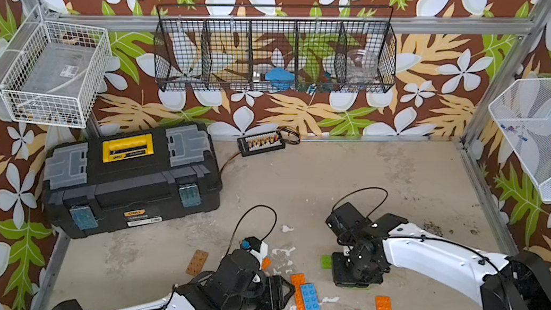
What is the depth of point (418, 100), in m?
1.161
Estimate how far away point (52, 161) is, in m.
0.948
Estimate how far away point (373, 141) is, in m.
1.230
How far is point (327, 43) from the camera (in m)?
0.979
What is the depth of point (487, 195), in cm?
116.0
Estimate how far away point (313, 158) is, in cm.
119.0
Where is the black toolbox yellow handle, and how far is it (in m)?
(113, 179), 0.909 m
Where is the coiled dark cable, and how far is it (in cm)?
(299, 140), 123.1 cm
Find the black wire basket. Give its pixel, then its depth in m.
(270, 48), 0.985 m
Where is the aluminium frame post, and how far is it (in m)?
(531, 36), 0.959 m
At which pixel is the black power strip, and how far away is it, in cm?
(249, 145), 120.1 cm
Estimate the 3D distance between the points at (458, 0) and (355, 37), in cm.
25.0
